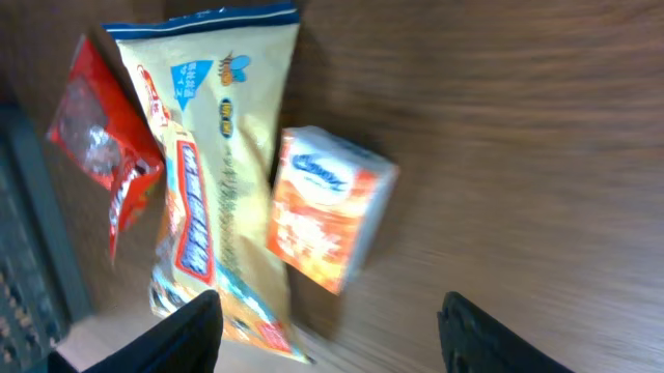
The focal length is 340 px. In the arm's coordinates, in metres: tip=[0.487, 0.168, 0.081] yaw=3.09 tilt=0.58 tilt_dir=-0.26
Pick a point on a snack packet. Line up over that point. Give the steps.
Snack packet: at (205, 60)
Going straight down, the gripper lands at: (425, 212)
Gap right in the image ~ -0.114 m
Gap up in the image ~ 0.070 m
Image right, in the arm's axes = (cos(yaw), sin(yaw)) = (cos(3.09), sin(3.09)) = (-0.999, 0.052)
Image up, in the arm's axes = (-sin(yaw), cos(yaw)) = (-0.052, -0.999)
Move = gap right * image right + gap up * image up = -0.114 * (-0.999, 0.052) + 0.070 * (-0.052, -0.999) = (0.110, -0.076) m
Goal = tip + move = (0.487, 0.168) + (0.110, -0.076) = (0.597, 0.092) m
Length of the move = sqrt(0.110**2 + (-0.076)**2) = 0.134 m
Already lined up (within 0.02 m)? 0.134 >= 0.02, so no
